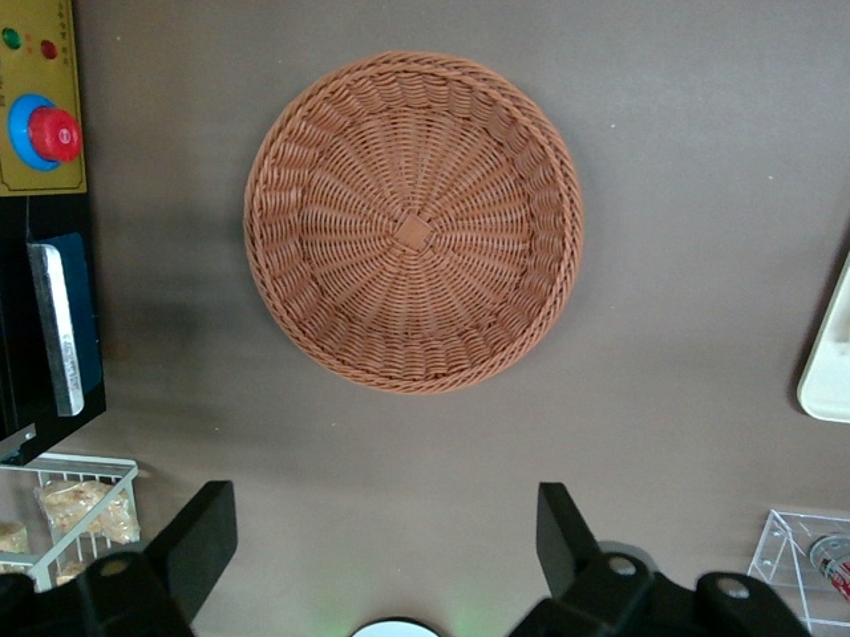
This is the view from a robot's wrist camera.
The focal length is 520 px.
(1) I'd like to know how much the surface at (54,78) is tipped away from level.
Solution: 88 degrees
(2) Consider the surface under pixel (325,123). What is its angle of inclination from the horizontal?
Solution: 55 degrees
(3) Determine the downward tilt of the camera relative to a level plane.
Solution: 71 degrees
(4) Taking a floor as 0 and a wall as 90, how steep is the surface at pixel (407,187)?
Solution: 1 degree
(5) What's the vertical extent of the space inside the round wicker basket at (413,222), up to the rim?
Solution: 4.4 cm
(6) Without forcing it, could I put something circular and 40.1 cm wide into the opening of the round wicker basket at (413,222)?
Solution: Nope
